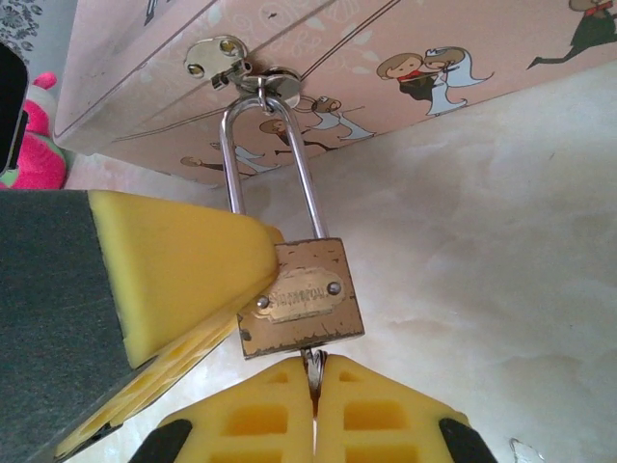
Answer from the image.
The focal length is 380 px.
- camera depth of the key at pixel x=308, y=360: 9 cm.
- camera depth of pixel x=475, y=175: 13 cm.
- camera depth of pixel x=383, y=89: 13 cm.
